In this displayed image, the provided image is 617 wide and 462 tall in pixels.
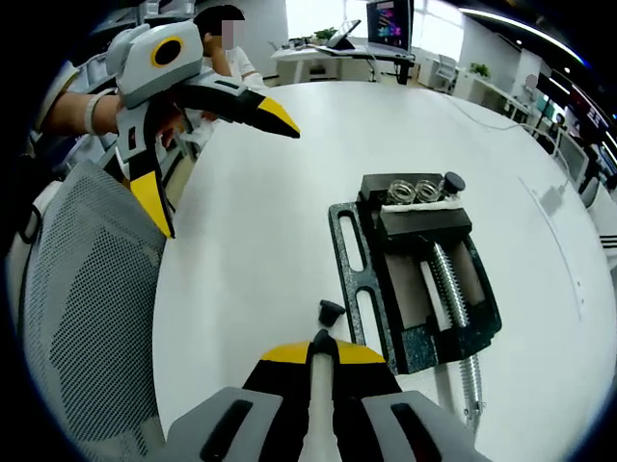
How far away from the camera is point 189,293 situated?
0.504ft

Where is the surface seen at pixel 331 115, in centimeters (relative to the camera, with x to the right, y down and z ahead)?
(2.1, -22.8, 31.0)

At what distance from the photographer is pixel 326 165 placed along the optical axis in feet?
0.756

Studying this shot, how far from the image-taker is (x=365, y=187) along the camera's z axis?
0.511ft

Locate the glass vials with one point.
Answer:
(410, 191)

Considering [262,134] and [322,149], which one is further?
[262,134]

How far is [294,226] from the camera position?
18.5 centimetres

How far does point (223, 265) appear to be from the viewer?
16.7 cm

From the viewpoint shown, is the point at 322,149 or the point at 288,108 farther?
the point at 288,108

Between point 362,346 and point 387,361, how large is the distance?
0.134 ft

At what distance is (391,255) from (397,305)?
36mm

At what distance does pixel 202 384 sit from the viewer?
0.371 ft

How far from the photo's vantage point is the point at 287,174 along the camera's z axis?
0.224 meters

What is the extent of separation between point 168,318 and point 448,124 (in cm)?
55.3

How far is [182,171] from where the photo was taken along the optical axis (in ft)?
4.708

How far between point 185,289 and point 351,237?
0.159 metres

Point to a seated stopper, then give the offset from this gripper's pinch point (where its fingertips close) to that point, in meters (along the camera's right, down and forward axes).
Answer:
(451, 181), offset (0.094, -0.109, -0.001)

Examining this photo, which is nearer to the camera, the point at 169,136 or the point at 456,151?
the point at 169,136

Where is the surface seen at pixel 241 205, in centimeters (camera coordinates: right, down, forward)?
(-8.3, -4.2, 20.3)
